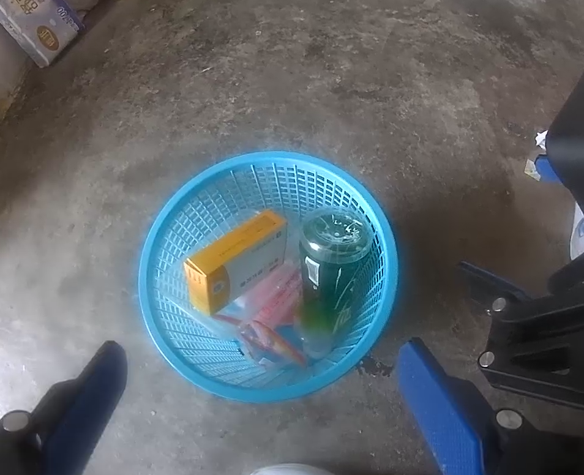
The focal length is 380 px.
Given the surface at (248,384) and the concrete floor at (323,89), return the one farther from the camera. Between the surface at (248,384) and the concrete floor at (323,89), the greater distance from the camera belongs to the concrete floor at (323,89).
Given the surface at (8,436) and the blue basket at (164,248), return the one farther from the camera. Between the surface at (8,436) and the blue basket at (164,248), the greater distance from the camera belongs to the blue basket at (164,248).
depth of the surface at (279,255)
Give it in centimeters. The distance from the camera to the surface at (279,255) is 42.2 centimeters.
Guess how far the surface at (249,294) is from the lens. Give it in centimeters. In camera coordinates, the surface at (249,294) has a depth of 43.4 centimeters.
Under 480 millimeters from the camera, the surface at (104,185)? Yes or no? no
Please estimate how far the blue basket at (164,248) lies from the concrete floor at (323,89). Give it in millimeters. The estimated distance from the concrete floor at (323,89) to the blue basket at (164,248) is 489 millimeters.
